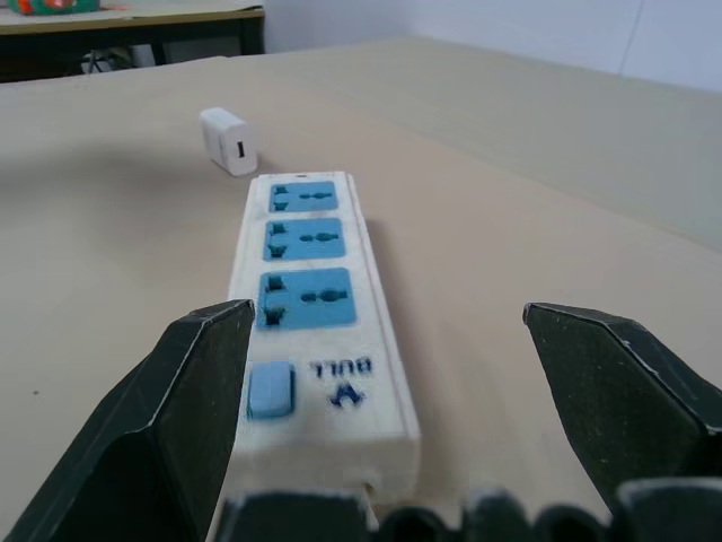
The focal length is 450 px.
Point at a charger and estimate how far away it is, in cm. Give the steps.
Pixel: (230, 141)
Edge pixels: (222, 108), (237, 176)
Size in pixels = sqrt((237 - 222)**2 + (176 - 108)**2) = 70 px
Physical size ~ 4.9 cm
Depth = focal length * physical size / size in pixels = 450 * 4.9 / 70 = 31.5 cm
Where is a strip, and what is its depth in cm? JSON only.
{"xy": [310, 281], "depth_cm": 17.2}
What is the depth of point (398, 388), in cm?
13.0
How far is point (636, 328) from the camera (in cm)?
7.4
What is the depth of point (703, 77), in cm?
51.6
